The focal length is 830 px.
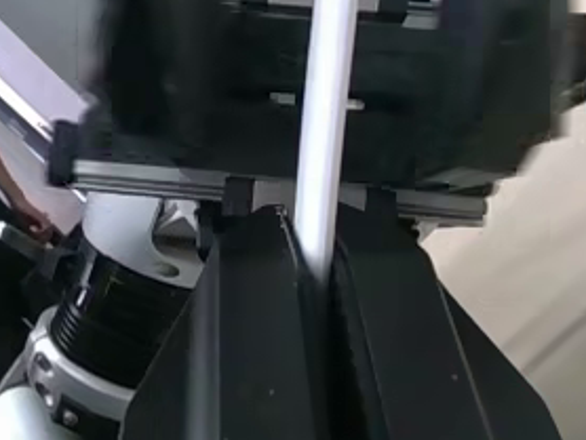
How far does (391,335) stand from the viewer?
0.226 feet

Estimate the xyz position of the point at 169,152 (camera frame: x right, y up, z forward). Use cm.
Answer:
(-2.1, 1.2, 14.0)

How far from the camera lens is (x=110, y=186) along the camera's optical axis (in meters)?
0.144

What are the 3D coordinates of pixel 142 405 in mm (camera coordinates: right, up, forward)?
(-13, -16, 71)

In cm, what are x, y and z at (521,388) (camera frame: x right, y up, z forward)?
(1.9, -1.4, 7.1)

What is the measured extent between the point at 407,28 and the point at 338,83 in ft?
0.186

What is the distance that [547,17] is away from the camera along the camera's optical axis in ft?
0.332

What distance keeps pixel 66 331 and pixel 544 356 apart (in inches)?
6.80

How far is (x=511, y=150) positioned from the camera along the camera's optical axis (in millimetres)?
117

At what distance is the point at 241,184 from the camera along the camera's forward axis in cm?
13.8

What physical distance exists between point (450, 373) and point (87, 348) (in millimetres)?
223

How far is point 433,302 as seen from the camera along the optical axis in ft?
0.239

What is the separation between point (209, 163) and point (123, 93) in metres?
0.021

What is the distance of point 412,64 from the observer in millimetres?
133

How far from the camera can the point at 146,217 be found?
0.251 metres

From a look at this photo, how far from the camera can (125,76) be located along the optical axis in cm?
12.1
